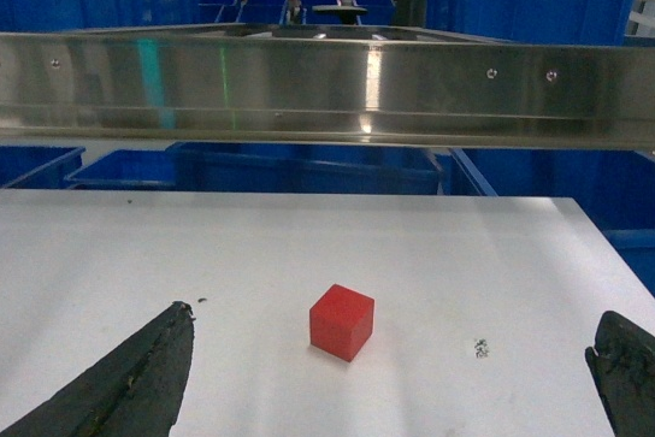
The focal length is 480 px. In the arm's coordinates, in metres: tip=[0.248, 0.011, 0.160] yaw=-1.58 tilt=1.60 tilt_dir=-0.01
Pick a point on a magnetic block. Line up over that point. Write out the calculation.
Magnetic block: pixel (342, 323)
Going straight down, the gripper lands: below the image
Error right in the image: about -0.013 m
Error up in the image: about 0.176 m
Image right, in the arm's axes = (cos(yaw), sin(yaw)) = (cos(-1.58), sin(-1.58)) = (-0.009, -1.000)
Image up, in the arm's axes = (-sin(yaw), cos(yaw)) = (1.000, -0.009)
Move = error right * image right + error up * image up = -0.013 * (-0.009, -1.000) + 0.176 * (1.000, -0.009) = (0.176, 0.011) m
Goal = tip + move = (0.248, 0.011) + (0.176, 0.011) = (0.424, 0.022) m
Length of the move = sqrt(0.176^2 + 0.011^2) = 0.176 m
Lined up already (within 0.02 m)? 0.176 >= 0.02, so no
